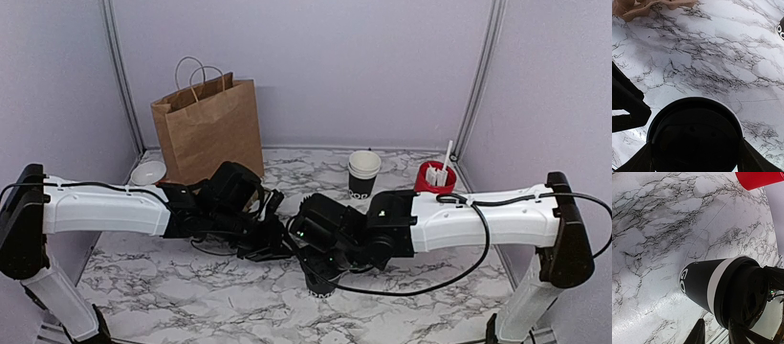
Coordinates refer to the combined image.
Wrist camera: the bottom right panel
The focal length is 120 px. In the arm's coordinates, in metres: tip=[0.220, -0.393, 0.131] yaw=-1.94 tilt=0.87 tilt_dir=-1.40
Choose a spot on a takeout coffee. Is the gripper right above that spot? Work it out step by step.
Takeout coffee: at (701, 283)
Spot straight below the gripper: (663, 292)
Offset right in the picture ≈ 0.015 m
Offset up in the picture ≈ 0.028 m
Picture right, in the arm's axes = (cos(yaw), sin(yaw)) = (cos(-1.94), sin(-1.94)) = (-0.361, -0.933)
Picture up, in the arm's axes = (-sin(yaw), cos(yaw)) = (0.933, -0.361)
Move = offset right × picture right + offset up × picture up = 0.015 × (-0.361, -0.933) + 0.028 × (0.933, -0.361) = (0.021, -0.024) m
Target = tip + move = (0.220, -0.393) + (0.021, -0.024) = (0.241, -0.417) m
Length of the move = √(0.021² + (-0.024)²) = 0.032 m
Lined up (within 0.02 m)? 0.032 ≥ 0.02, so no
